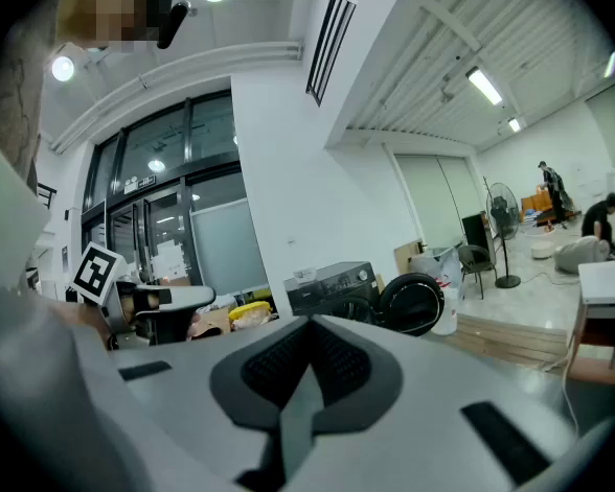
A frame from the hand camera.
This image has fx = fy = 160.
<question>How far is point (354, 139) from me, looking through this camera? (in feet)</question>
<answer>6.7 ft</answer>
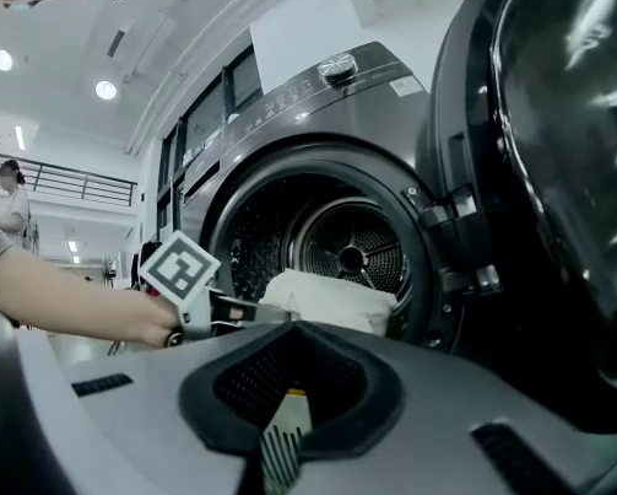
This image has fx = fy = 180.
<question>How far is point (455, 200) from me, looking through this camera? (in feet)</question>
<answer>0.5 ft</answer>
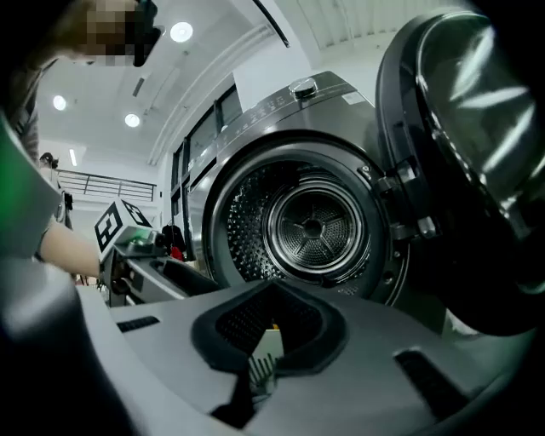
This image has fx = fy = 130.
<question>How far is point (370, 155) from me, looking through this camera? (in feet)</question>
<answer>0.5 ft</answer>
